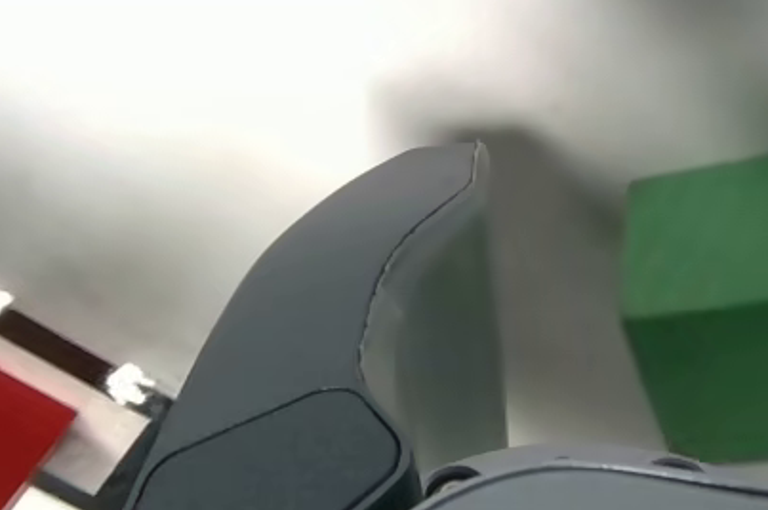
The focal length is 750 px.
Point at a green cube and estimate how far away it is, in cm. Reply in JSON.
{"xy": [755, 314], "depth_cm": 11.4}
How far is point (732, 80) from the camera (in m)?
0.133
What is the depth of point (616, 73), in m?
0.137
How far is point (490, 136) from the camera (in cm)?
15.0
